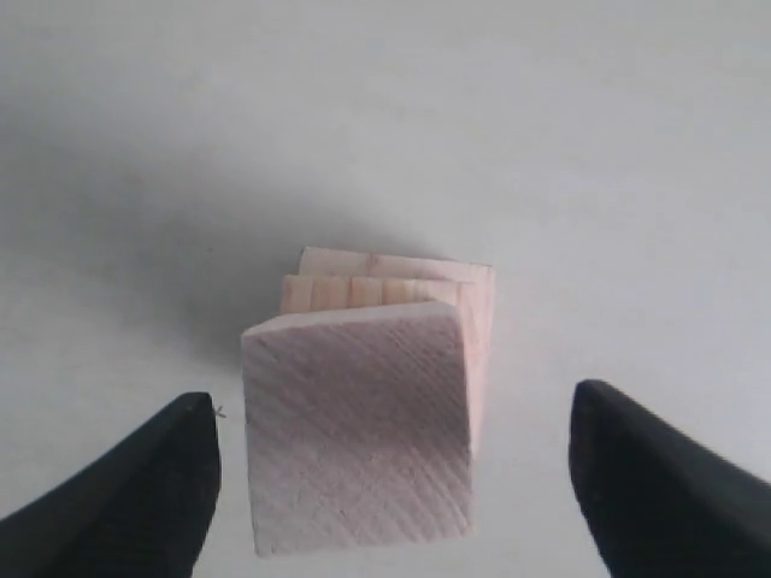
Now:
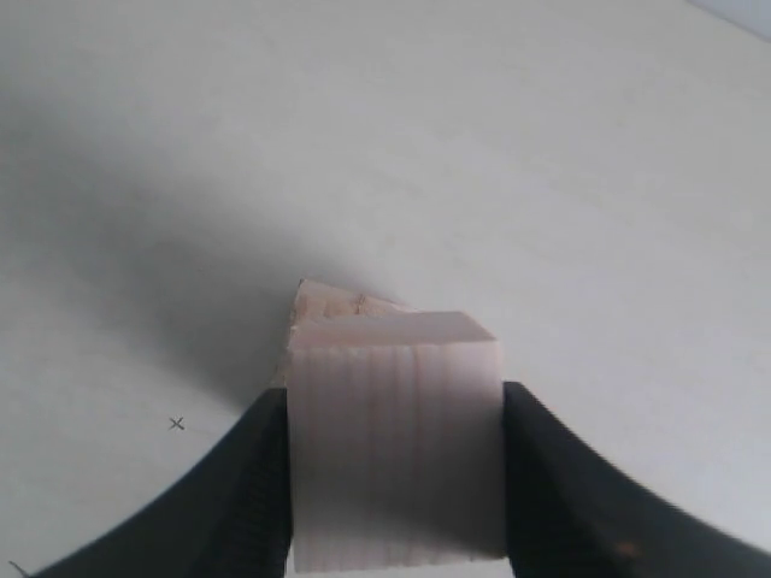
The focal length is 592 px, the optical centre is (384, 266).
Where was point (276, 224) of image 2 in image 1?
[282, 185]
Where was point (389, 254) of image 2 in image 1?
[411, 197]
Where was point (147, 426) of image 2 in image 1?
hidden
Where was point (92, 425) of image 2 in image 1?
[135, 423]
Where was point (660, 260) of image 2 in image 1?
[735, 148]
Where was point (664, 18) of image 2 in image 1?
out of view
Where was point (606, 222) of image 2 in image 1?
[663, 114]
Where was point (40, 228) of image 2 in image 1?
[43, 231]
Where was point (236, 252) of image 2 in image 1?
[246, 222]
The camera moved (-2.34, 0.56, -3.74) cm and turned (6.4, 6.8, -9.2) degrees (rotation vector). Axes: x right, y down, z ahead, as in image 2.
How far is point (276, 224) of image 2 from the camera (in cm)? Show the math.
Match in image 1: (282, 185)
Lens distortion: small
Corrected for the turn = (282, 185) rotated by (-6.4, -6.8, 9.2) degrees = (219, 229)
Disparity in x = 219 - 276 = -57 px
Pixels from centre = 219 - 384 = -165 px
Depth = (focal length * move right - pixels from centre * move ahead) / disparity = (592 * (-2.34) - (-165) * (-3.74)) / (-57) = (-1385.28 - 617.1) / (-57) = -2002.38 / (-57) = 35.1 cm
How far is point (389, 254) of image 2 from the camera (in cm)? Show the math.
Match in image 1: (411, 197)
Lens distortion: small
Corrected for the turn = (411, 197) rotated by (-6.4, -6.8, 9.2) degrees = (346, 263)
Disparity in x = 346 - 389 = -43 px
Pixels from centre = 346 - 384 = -38 px
Depth = (focal length * move right - pixels from centre * move ahead) / disparity = (592 * (-2.34) - (-38) * (-3.74)) / (-43) = (-1385.28 - 142.12) / (-43) = -1527.4 / (-43) = 35.5 cm
